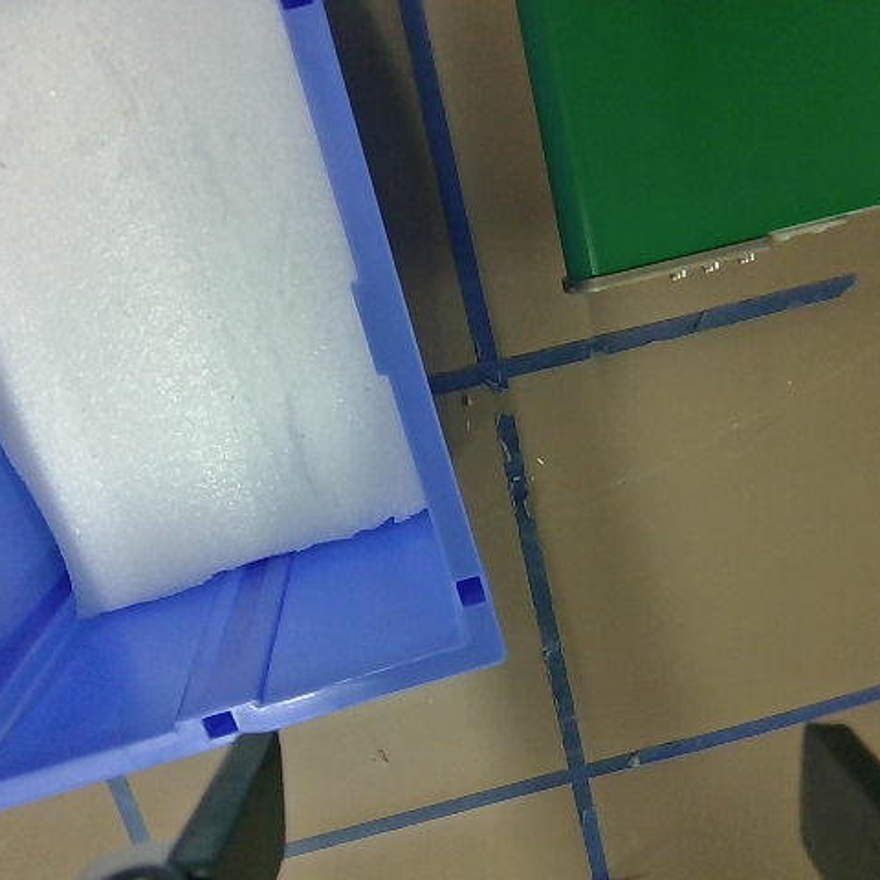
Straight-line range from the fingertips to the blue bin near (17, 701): twenty-five centimetres.
